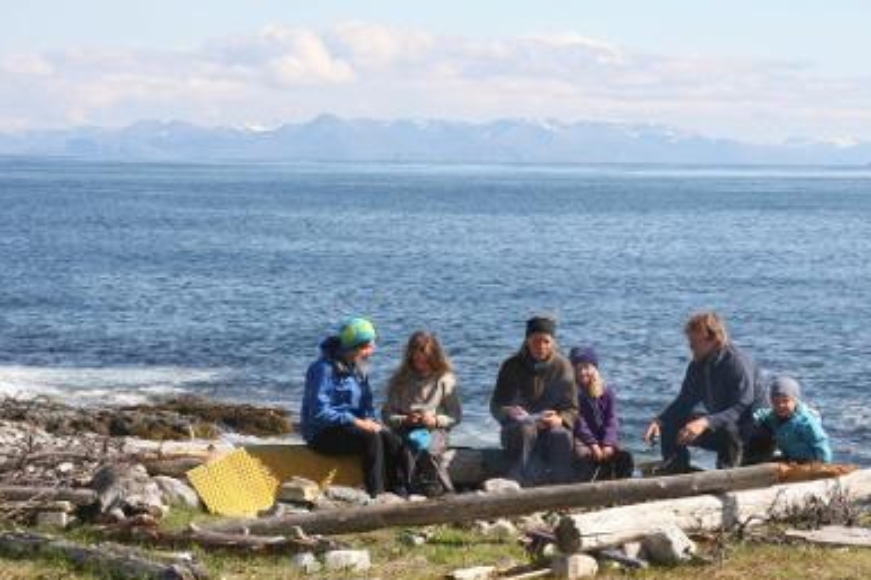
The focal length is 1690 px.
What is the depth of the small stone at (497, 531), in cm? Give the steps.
Edge pixels: (476, 531), (517, 527)
Actual size ≈ 36.0 cm
Apparent size = √((517 - 476)² + (531 - 527)²) = 41 px
Distance = focal length · actual size / apparent size = 1690 · 36.0 / 41 = 1483.9 cm
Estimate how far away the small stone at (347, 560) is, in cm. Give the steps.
Edge pixels: (322, 560), (371, 561)
Actual size ≈ 38.4 cm
Apparent size = √((371 - 322)² + (561 - 560)²) = 49 px
Distance = focal length · actual size / apparent size = 1690 · 38.4 / 49 = 1324.4 cm
